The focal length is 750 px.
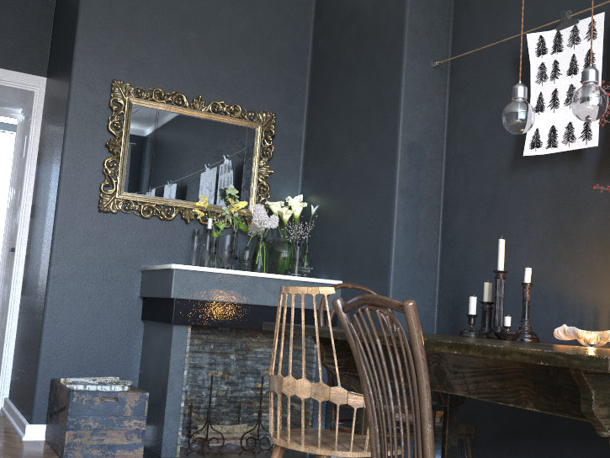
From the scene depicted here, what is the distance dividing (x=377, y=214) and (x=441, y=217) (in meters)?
0.34

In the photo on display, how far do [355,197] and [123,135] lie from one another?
1.38 metres

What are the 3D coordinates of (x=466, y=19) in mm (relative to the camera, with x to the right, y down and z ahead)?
(863, -1117, 3980)

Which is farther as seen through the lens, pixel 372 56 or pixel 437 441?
pixel 372 56

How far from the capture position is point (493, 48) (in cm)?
376

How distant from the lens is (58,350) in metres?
4.08

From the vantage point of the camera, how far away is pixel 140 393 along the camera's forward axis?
368 centimetres

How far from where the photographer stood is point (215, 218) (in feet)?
14.8

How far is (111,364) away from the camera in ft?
13.8

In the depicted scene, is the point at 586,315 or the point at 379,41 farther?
the point at 379,41

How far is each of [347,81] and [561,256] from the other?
182 cm

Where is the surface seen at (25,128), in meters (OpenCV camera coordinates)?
(-2.25, -0.81, 6.02)

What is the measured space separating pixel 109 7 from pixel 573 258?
2929 mm

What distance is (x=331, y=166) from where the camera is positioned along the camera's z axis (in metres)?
4.51

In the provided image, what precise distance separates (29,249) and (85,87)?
131cm

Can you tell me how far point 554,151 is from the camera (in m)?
3.17

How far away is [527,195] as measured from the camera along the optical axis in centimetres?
342

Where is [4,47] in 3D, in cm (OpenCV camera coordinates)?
(-207, -125, 514)

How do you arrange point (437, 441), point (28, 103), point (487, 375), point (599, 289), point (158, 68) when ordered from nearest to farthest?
point (487, 375), point (599, 289), point (437, 441), point (158, 68), point (28, 103)

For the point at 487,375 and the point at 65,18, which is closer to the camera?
the point at 487,375

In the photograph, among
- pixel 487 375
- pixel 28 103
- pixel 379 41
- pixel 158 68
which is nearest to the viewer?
pixel 487 375

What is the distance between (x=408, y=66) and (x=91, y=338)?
2287 millimetres

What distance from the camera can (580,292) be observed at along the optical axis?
3.08 m
